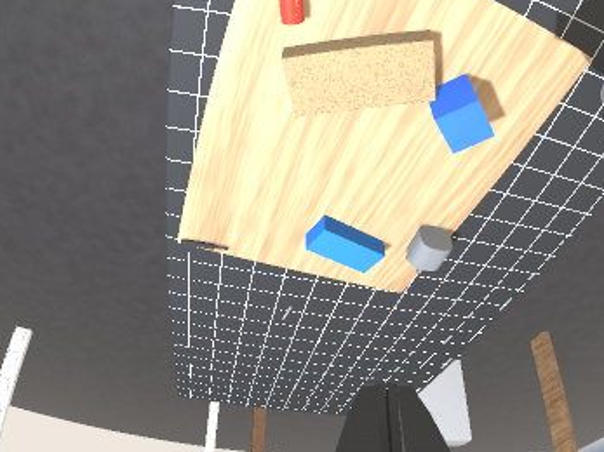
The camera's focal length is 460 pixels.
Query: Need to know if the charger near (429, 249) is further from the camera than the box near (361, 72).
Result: yes
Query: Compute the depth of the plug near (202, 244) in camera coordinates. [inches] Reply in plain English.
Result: The estimated depth of the plug near (202, 244) from the camera is 21.6 inches.
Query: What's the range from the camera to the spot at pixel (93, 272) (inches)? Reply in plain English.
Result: Seen from the camera, the spot at pixel (93, 272) lies at a depth of 78.1 inches.
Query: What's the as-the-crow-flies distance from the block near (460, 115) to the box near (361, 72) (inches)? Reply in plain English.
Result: The segment joining the block near (460, 115) and the box near (361, 72) has a length of 3.5 inches.
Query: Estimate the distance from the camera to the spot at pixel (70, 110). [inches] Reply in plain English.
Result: The spot at pixel (70, 110) lies at roughly 52.4 inches from the camera.
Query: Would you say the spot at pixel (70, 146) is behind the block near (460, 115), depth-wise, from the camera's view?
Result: yes
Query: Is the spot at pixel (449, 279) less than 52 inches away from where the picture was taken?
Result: yes
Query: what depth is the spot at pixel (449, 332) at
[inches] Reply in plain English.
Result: In this image, the depth of the spot at pixel (449, 332) is roughly 27.7 inches.
